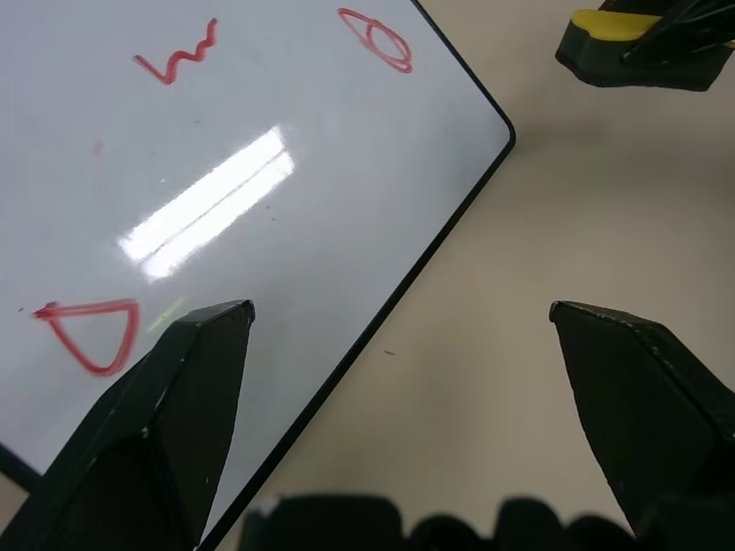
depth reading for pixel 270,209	20.4cm
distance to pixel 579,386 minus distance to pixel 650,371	2.3cm
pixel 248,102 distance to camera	20.4cm
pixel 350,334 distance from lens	21.6cm
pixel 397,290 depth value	24.4cm
